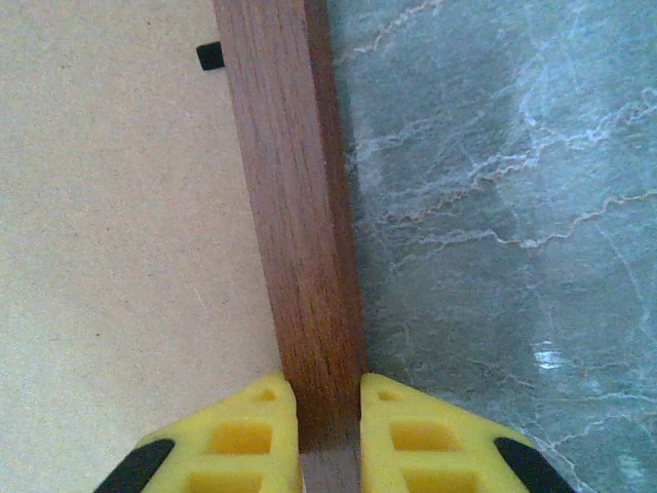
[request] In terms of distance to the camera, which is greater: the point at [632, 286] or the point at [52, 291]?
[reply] point at [52, 291]
